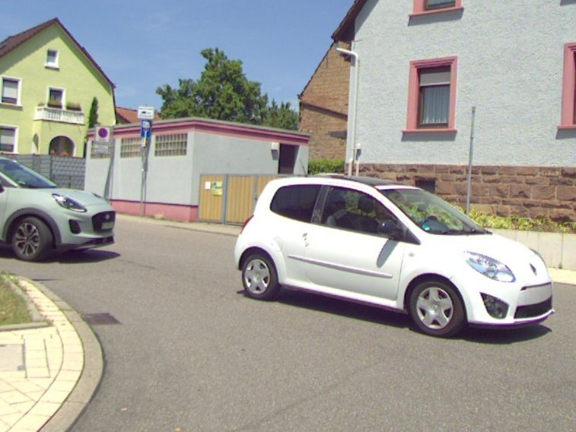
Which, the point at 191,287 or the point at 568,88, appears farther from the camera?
the point at 568,88

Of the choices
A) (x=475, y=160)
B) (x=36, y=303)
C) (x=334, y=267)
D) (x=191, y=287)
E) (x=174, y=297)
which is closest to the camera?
(x=36, y=303)

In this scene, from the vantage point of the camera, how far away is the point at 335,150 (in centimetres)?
3423

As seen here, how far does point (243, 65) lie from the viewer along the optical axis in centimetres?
5017

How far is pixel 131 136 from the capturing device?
2927cm

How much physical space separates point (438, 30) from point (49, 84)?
113ft

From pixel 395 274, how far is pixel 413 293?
25 centimetres

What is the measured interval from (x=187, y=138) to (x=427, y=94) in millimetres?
8839

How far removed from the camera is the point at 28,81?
4601 centimetres

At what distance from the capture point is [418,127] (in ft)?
60.9

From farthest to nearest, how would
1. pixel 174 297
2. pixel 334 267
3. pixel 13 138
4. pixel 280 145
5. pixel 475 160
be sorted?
pixel 13 138 > pixel 280 145 > pixel 475 160 > pixel 174 297 > pixel 334 267

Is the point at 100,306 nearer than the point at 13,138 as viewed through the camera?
Yes

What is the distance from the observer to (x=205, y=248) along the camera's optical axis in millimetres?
14439

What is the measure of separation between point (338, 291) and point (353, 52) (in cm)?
1289

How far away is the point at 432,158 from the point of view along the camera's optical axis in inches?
722

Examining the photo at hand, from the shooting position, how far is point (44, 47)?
4655 centimetres

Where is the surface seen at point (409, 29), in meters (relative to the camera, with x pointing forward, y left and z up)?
(18.91, -3.04, 4.52)

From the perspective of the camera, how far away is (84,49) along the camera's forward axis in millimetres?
47969

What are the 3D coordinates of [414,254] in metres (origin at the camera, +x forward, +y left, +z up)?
(7.56, -1.24, -0.37)

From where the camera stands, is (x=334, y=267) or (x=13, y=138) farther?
(x=13, y=138)

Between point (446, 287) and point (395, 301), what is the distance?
1.99 ft

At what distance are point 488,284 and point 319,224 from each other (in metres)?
2.02

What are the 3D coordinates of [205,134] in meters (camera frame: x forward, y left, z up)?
(24.66, 2.74, 2.58)
